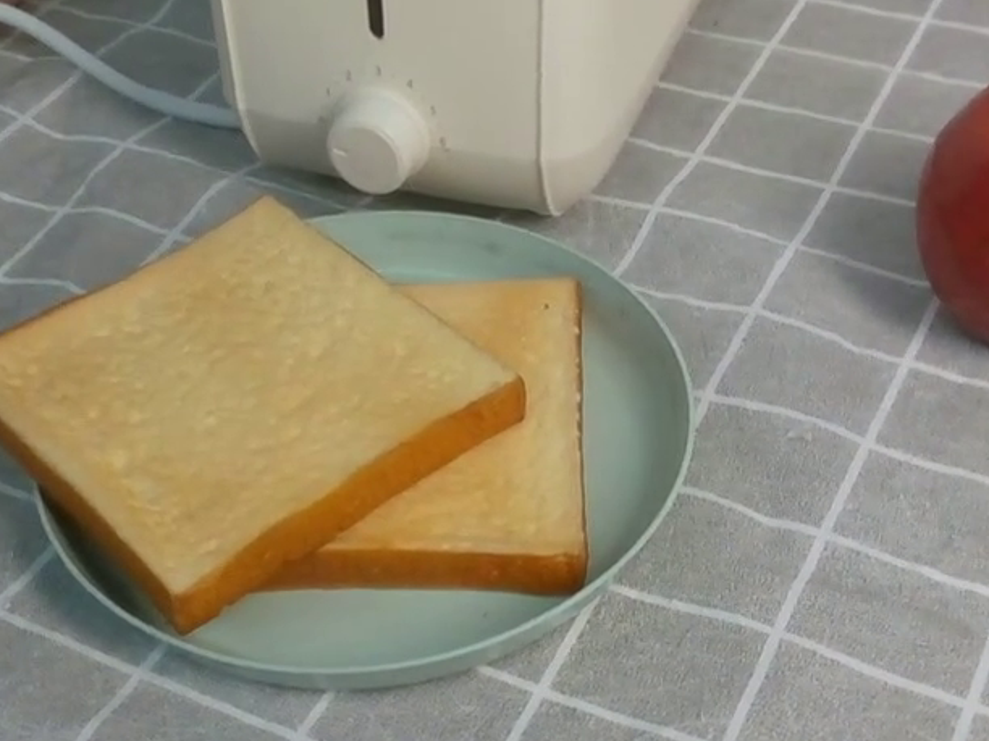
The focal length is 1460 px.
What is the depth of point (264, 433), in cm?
38.6
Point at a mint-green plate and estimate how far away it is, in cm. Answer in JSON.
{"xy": [346, 638], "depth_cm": 38.0}
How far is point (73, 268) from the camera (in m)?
0.494
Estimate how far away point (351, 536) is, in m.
0.382
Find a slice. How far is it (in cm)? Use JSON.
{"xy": [231, 396], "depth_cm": 39.5}
